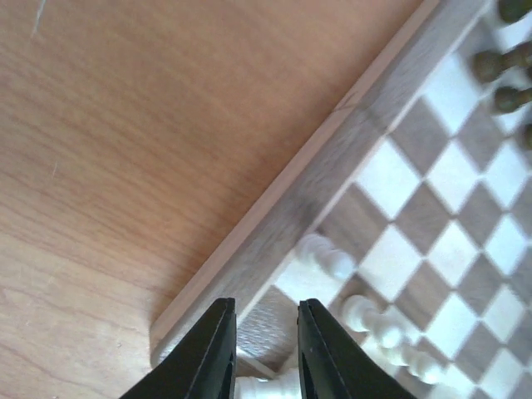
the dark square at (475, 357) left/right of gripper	Right.
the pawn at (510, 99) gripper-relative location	13 cm right, 5 cm up, 10 cm forward.
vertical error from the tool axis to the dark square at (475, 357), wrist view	9 cm down.
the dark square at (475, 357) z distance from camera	19 cm.
